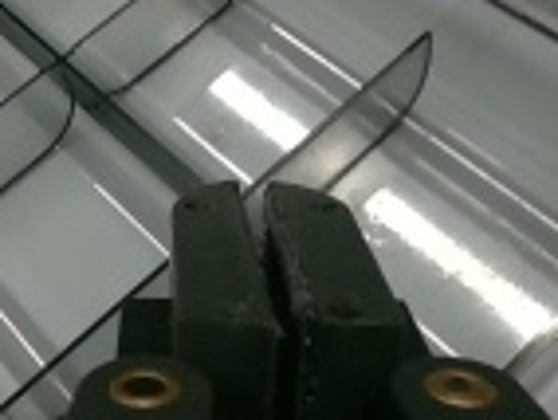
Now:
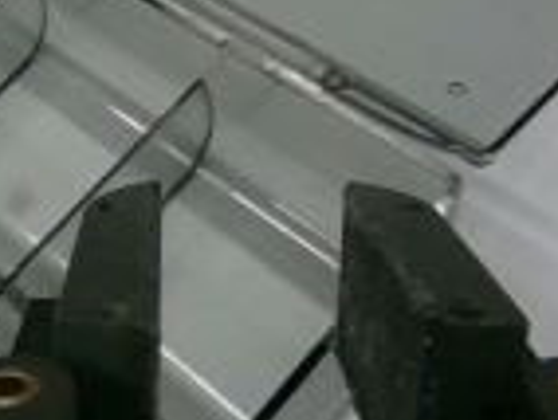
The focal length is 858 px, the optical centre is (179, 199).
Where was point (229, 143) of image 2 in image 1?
[436, 101]
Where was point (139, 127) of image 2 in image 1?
[350, 78]
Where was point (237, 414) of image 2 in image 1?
hidden
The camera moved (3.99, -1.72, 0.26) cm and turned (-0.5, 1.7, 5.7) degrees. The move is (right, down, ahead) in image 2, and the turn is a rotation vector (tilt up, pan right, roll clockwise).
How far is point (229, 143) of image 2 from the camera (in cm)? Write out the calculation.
Match in image 1: (436, 101)
Lens distortion: small
Corrected for the turn = (436, 101) rotated by (0.5, -1.7, -5.7) degrees = (398, 71)
Shift in x = 398 - 229 = 169 px
Pixels from centre = 398 - 179 = 219 px
Depth = (focal length * move right - pixels from centre * move ahead) / shift = (858 * 3.99 - 219 * 0.26) / 169 = (3423.42 - 56.94) / 169 = 3366.48 / 169 = 19.9 cm
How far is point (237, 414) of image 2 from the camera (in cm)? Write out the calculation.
Match in image 1: hidden, so can't triangulate
Depth by eye: about 17.2 cm
